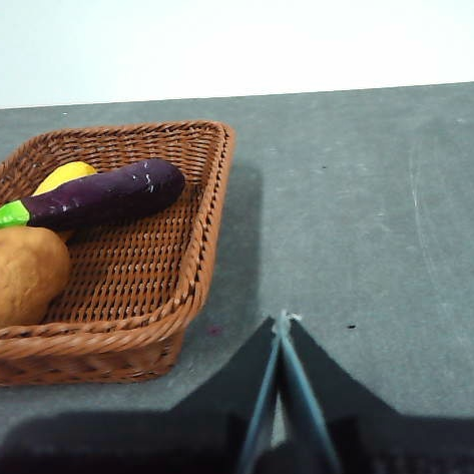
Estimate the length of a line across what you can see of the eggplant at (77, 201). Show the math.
Real size ≈ 3.5 cm
Edge pixels: (72, 181), (85, 227)
Apparent size = √((85 - 72)² + (227 - 181)²) = 48 px
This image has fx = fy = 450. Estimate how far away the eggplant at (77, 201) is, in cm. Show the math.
Depth = focal length · real size / apparent size = 450 · 3.5 / 48 = 32.8 cm
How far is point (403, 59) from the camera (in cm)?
70.2
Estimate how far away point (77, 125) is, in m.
0.648
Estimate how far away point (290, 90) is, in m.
0.727
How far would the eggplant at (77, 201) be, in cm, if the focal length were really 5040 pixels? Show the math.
Depth = focal length · real size / apparent size = 5040 · 3.5 / 48 = 367.5 cm
